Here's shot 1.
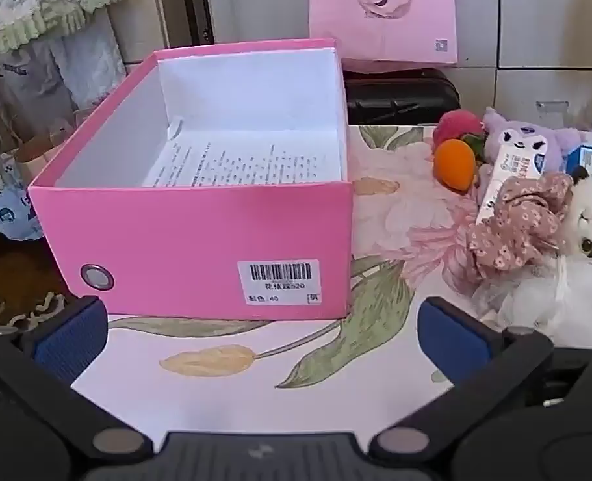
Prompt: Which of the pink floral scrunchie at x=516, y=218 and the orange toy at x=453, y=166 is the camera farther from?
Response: orange toy

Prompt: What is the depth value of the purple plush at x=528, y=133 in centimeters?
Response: 40.2

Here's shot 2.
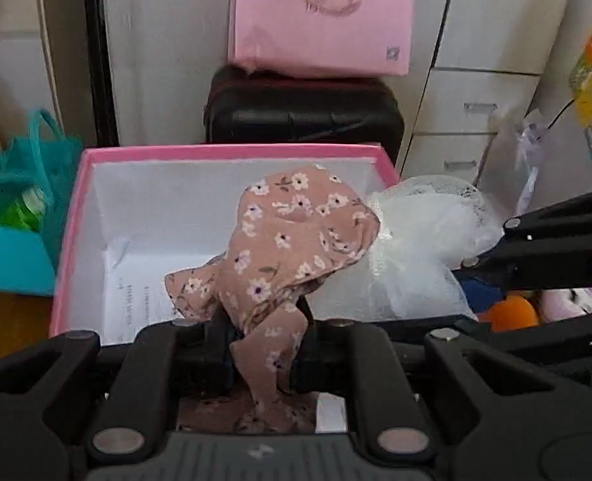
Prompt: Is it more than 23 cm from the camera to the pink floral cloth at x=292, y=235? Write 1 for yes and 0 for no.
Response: 0

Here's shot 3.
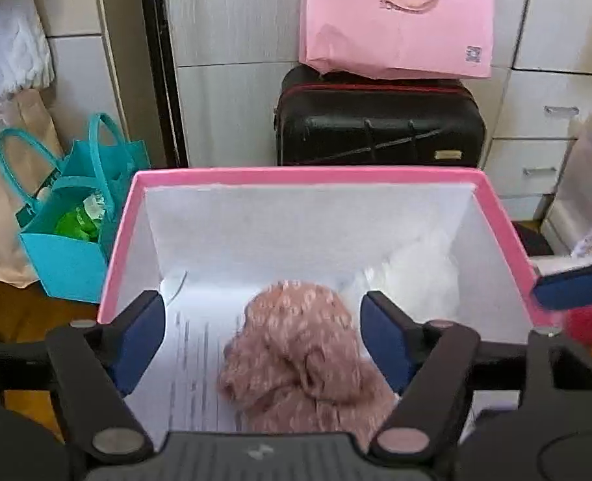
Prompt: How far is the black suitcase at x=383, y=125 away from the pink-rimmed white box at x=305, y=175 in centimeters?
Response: 50.8

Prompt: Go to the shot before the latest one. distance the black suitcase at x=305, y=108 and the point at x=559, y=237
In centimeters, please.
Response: 67.2

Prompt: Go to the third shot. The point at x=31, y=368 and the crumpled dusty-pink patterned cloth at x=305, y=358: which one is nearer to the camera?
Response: point at x=31, y=368

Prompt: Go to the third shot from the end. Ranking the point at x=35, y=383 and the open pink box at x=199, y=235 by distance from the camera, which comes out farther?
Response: open pink box at x=199, y=235

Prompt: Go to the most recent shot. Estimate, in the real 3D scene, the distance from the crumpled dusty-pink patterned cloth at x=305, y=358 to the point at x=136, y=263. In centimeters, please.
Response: 10.2

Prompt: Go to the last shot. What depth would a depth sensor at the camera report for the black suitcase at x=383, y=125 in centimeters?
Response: 73.5

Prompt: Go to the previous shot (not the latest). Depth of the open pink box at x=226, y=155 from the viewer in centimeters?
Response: 31.1

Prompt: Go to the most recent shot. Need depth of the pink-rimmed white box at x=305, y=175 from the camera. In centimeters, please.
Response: 26.6

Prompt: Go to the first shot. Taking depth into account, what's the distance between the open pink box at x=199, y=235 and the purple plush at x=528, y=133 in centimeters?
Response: 31.1

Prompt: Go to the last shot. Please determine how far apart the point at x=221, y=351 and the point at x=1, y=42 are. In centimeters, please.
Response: 85.1

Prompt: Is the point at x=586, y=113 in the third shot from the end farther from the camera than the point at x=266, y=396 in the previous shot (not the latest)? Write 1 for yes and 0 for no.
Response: 1

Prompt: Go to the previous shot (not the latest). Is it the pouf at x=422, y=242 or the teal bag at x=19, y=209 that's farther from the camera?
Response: teal bag

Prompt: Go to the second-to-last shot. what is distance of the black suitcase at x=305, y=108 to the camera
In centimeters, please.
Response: 80.0

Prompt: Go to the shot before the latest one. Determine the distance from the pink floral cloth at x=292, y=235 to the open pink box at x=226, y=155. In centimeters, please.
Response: 18.7

